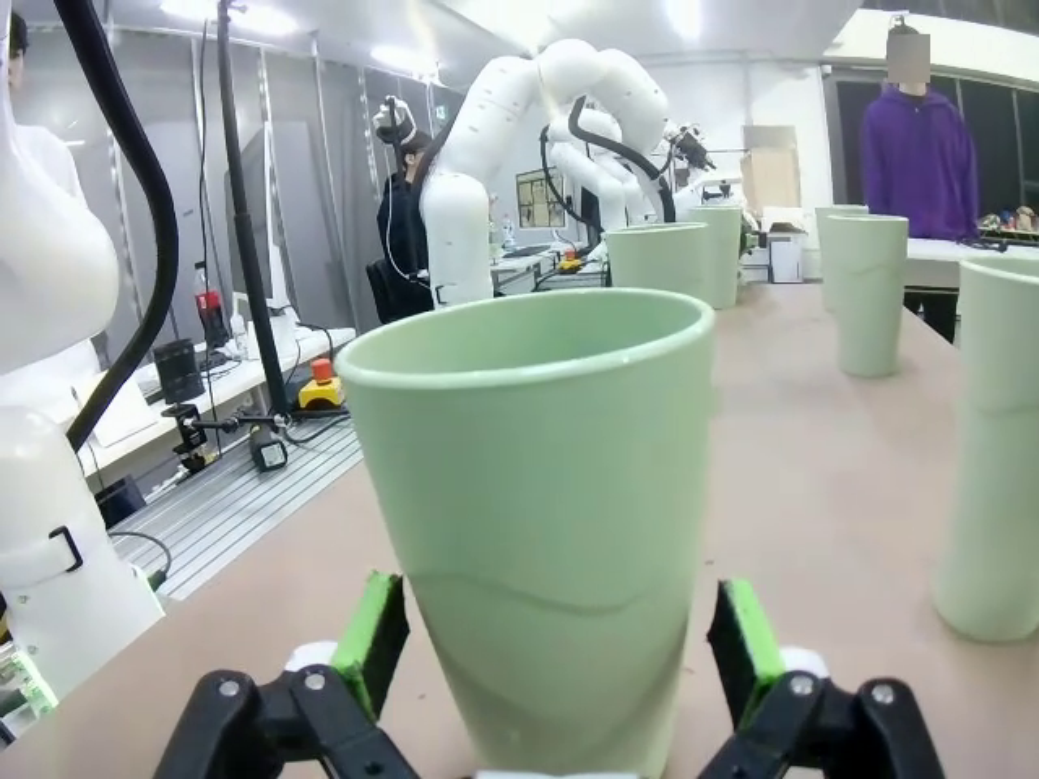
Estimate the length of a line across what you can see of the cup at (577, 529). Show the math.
True span ≈ 7.6 cm
Edges: (383, 519), (702, 537)
Span in pixels = √((702 - 383)² + (537 - 519)²) = 320 px
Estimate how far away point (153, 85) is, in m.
2.668
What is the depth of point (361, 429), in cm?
12.2
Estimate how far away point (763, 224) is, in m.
2.079
